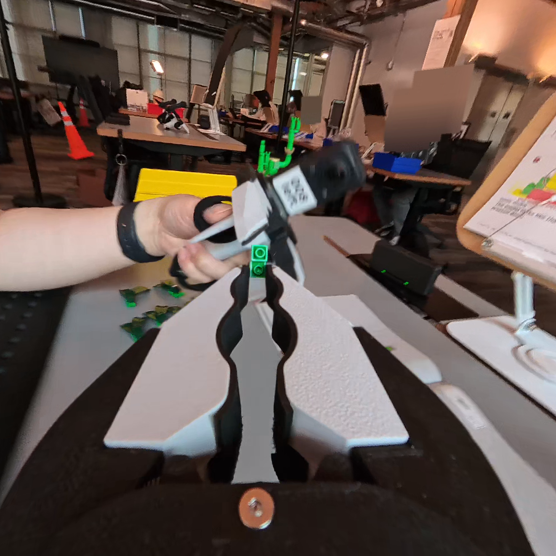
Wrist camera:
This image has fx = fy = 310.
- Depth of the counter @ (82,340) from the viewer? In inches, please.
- Around 12.8 inches
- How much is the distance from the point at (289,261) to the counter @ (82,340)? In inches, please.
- Around 10.3 inches
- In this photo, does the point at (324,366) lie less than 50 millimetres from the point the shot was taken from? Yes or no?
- No
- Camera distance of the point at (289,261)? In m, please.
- Around 0.226 metres
